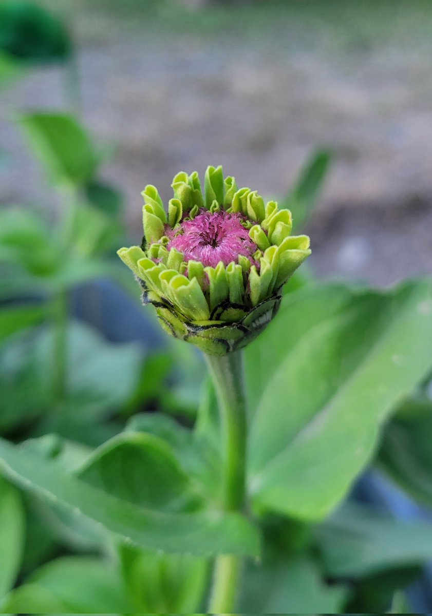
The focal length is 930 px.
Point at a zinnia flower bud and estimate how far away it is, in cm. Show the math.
Pixel: (214, 261)
Edges: (192, 173), (237, 349)
Span in pixels = sqrt((237 - 192)^2 + (349 - 173)^2) = 182 px
Physical span: about 2.3 cm
Depth = focal length * physical span / span in pixels = 930 * 2.3 / 182 = 11.8 cm
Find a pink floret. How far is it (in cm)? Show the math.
Pixel: (212, 238)
Edges: (168, 236), (256, 244)
Span in pixels = sqrt((256 - 168)^2 + (244 - 236)^2) = 88 px
Physical span: about 1.1 cm
Depth = focal length * physical span / span in pixels = 930 * 1.1 / 88 = 11.6 cm
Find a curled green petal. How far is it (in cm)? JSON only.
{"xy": [218, 284], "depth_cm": 11.4}
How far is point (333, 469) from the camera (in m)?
0.160
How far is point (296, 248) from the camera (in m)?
0.118
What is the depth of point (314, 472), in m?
0.164
